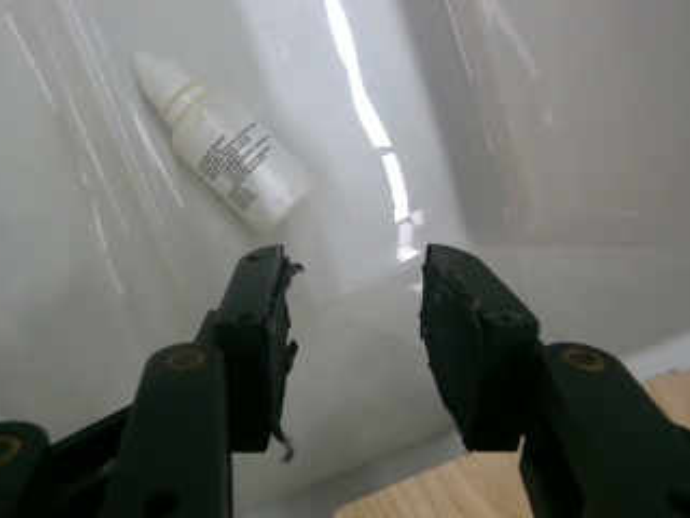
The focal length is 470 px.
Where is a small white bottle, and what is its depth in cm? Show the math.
Pixel: (225, 145)
Edges: (135, 54), (290, 210)
Apparent span = √((290 - 135)² + (210 - 54)²) = 220 px
Actual span ≈ 9.0 cm
Depth = focal length · actual span / apparent span = 470 · 9.0 / 220 = 19.2 cm
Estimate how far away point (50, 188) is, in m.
0.191
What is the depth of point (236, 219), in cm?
20.4
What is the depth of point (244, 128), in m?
0.196
